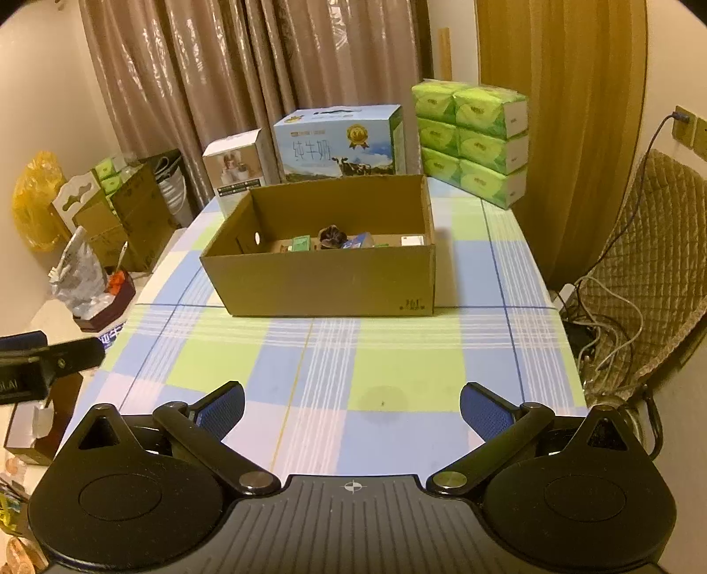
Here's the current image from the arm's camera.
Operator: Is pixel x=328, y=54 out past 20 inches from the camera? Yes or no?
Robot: Yes.
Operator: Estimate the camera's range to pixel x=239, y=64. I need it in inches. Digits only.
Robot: 48
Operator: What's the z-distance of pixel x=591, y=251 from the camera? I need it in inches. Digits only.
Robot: 34
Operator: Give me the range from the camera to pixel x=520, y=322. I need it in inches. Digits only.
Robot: 17
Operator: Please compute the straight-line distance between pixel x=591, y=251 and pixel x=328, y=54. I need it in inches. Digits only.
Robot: 53
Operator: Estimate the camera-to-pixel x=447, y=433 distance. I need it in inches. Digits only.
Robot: 14
